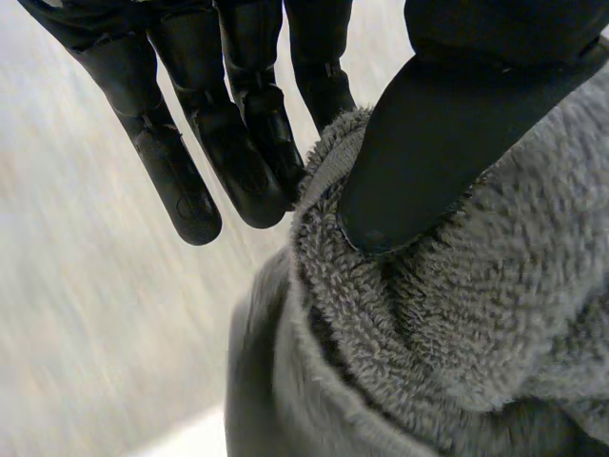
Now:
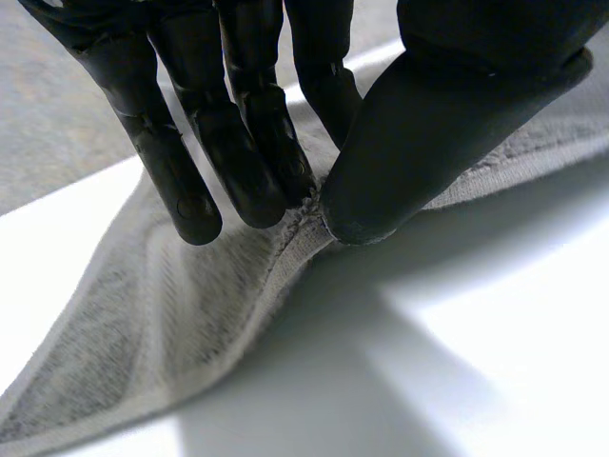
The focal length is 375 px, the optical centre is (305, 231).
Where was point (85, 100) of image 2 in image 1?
[99, 388]
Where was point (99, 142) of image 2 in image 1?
[108, 439]
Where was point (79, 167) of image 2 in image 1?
out of view
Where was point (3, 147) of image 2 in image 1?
out of view
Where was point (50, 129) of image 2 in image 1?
[49, 430]
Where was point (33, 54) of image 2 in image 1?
[50, 343]
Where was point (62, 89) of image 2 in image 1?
[74, 379]
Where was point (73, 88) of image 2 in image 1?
[89, 375]
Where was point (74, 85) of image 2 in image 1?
[90, 371]
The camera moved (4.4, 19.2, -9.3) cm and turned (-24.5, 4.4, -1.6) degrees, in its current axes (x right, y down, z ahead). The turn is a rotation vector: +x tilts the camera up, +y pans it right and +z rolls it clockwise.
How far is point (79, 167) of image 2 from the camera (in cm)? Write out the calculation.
Match in image 1: out of view, so can't triangulate
Depth: about 61.6 cm
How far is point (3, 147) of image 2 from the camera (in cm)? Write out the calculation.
Match in image 1: out of view, so can't triangulate
Depth: about 56.4 cm
